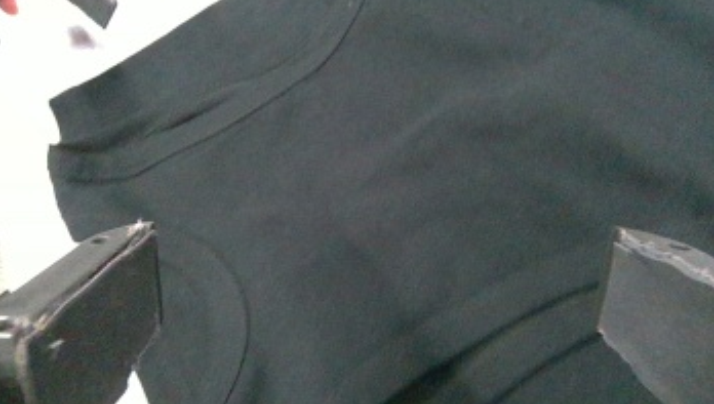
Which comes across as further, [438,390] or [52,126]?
[52,126]

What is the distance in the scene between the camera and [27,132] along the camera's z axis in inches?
10.62

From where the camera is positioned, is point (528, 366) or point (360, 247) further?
point (360, 247)

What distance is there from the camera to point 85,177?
241mm

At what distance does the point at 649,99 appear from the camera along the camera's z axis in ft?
0.673

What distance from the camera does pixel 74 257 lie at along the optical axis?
7.1 cm

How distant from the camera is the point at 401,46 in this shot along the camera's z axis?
250mm

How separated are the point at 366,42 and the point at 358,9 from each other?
29 millimetres

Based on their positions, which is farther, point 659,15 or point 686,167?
point 659,15

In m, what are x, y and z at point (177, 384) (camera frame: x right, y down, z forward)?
(-0.073, 0.074, 0.177)

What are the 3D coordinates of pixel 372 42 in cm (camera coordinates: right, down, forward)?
(0.8, -9.1, 25.6)

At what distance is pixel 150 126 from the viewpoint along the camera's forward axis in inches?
9.96

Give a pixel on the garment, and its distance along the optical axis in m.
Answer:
(470, 163), 0.205 m

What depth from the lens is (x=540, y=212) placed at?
187mm

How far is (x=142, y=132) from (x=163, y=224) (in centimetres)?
6.7

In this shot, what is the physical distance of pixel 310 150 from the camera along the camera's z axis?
0.743 ft

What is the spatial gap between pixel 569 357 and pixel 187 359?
0.479 ft

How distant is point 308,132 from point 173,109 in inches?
3.47
